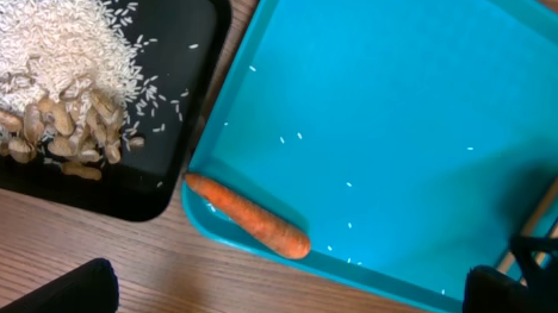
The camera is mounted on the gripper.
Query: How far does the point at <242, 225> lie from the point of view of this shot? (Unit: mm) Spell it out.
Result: three hundred twenty-one millimetres
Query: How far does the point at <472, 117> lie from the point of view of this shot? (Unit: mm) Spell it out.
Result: three hundred fifty-three millimetres
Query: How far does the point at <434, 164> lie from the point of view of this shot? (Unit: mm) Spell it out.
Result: three hundred sixty-one millimetres
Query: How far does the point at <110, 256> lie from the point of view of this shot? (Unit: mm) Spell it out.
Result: three hundred forty-one millimetres
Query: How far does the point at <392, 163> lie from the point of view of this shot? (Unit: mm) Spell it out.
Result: three hundred fifty-four millimetres
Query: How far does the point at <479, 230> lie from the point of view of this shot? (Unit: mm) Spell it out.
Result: three hundred ninety millimetres
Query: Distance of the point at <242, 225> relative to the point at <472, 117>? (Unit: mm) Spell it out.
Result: two hundred thirty-two millimetres
